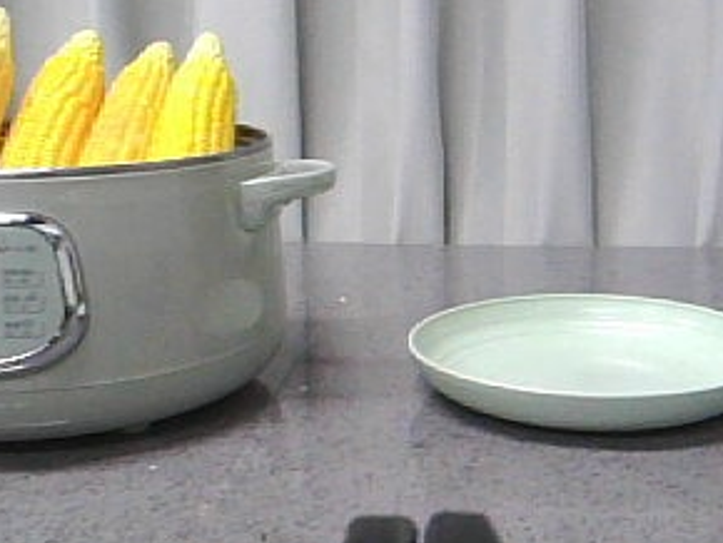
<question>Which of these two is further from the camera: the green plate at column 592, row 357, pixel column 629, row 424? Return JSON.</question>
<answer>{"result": "green plate at column 592, row 357"}</answer>
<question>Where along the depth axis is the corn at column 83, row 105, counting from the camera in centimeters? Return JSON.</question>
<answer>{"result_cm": 71.7}</answer>
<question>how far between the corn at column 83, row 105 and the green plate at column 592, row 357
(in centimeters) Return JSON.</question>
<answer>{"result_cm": 32.1}</answer>
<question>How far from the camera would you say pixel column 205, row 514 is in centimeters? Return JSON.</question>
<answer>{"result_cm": 51.7}</answer>
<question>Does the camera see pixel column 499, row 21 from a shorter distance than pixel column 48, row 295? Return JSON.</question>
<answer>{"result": false}</answer>
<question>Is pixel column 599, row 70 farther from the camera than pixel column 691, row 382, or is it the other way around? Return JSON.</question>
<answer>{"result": "pixel column 599, row 70"}</answer>
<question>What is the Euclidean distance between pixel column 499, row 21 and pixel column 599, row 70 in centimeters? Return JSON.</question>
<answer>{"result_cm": 9.2}</answer>
